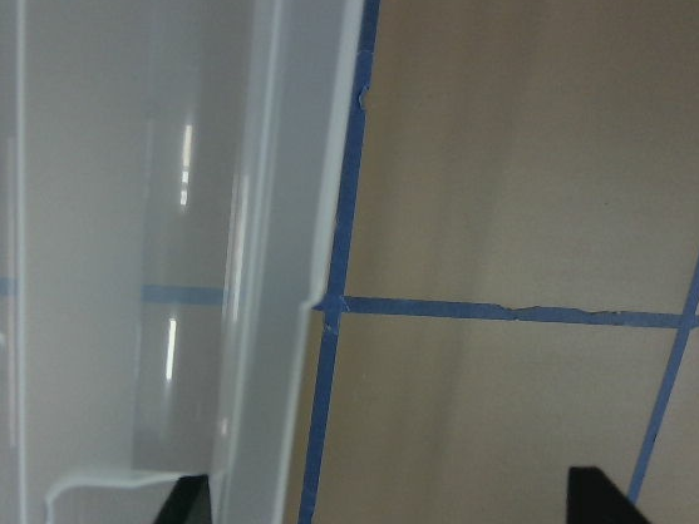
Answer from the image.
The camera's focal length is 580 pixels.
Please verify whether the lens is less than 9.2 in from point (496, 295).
nope

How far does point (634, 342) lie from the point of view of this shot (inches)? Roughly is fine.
Its depth is about 15 in.

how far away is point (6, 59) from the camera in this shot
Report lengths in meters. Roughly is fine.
I'd say 0.27 m.

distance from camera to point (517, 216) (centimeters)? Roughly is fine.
It's 34 cm away.

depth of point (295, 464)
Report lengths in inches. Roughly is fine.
Around 14 in.

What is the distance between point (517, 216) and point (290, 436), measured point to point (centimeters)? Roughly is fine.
Estimated: 19 cm.

